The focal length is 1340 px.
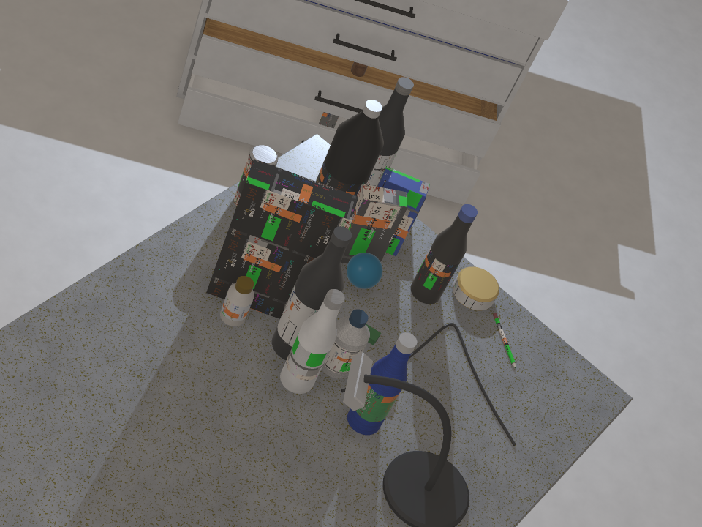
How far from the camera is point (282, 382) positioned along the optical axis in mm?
2272

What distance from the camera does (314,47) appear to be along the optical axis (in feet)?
11.186

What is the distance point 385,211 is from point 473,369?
0.326 meters

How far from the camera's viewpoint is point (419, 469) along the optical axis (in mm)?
2223

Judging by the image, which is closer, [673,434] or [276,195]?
[276,195]

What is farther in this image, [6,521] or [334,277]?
[334,277]

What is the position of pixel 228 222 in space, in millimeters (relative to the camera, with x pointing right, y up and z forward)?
(-227, 77, 2476)

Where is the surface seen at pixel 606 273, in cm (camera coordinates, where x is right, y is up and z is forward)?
(69.7, -2.7, 364.7)

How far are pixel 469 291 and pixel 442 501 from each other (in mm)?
458

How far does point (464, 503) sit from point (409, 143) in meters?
1.678

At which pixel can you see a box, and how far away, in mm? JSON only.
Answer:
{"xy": [375, 221], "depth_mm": 2412}

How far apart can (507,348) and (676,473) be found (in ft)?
3.274

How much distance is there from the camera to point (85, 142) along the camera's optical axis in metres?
3.377

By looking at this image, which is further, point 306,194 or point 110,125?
point 110,125

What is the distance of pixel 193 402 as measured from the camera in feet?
7.205

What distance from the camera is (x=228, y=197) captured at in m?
2.516

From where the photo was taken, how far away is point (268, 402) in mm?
2241

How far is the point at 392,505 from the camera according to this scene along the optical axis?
216.7cm
